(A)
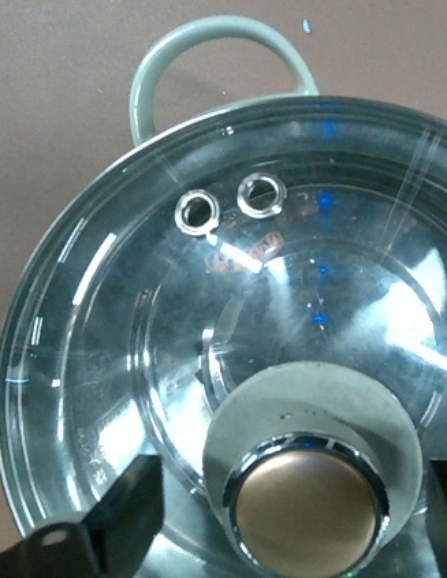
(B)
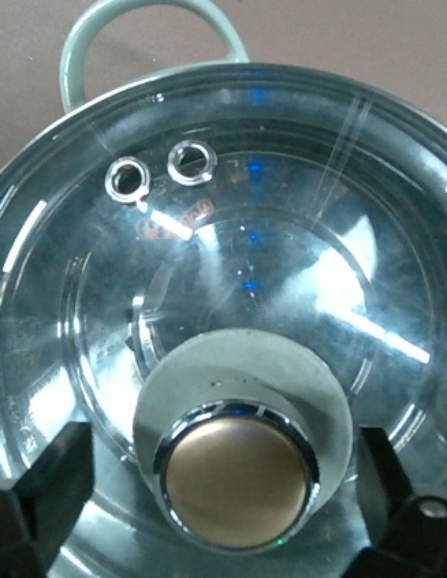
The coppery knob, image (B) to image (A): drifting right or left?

right

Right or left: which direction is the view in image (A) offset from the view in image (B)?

left

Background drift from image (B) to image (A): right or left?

right

